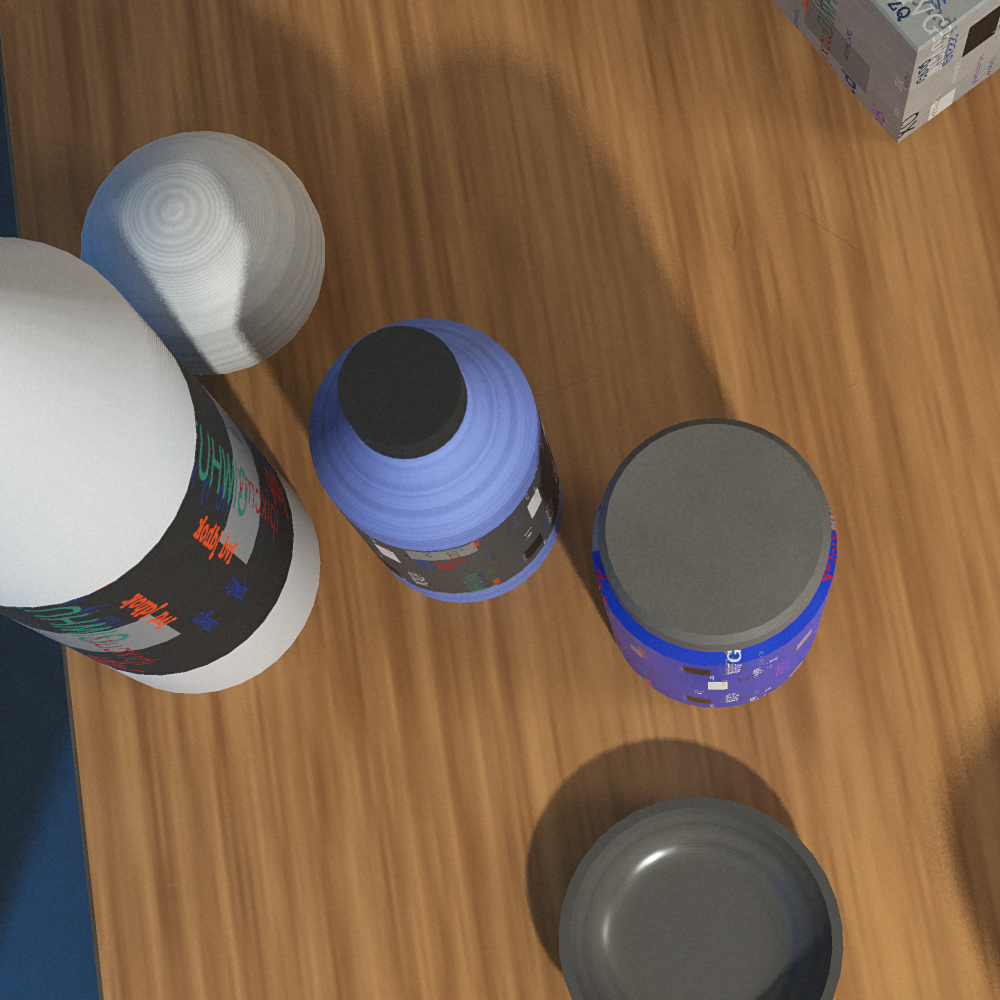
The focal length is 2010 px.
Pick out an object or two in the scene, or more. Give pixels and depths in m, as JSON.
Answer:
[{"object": "jar", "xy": [714, 560], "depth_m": 0.485}, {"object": "bowl", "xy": [700, 910], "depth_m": 0.570}]

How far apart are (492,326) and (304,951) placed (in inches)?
7.70

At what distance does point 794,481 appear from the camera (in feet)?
1.60

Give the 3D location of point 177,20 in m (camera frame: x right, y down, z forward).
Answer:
(-0.105, -0.156, 0.654)

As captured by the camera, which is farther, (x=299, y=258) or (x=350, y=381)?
(x=299, y=258)

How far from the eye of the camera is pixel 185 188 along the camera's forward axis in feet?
1.85

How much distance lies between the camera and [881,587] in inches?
23.19

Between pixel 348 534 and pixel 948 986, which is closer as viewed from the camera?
pixel 948 986

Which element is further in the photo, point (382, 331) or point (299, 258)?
point (299, 258)

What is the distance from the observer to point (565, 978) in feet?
1.83

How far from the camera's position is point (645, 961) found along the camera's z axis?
1.864 feet

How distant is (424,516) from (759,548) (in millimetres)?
85

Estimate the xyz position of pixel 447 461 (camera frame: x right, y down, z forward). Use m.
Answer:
(-0.013, -0.010, 0.497)

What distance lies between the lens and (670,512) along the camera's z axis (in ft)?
1.60

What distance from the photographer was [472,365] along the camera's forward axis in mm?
505

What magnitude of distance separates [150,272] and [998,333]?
0.25 m

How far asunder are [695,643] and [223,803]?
7.05 inches

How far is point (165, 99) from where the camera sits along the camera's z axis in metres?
0.65
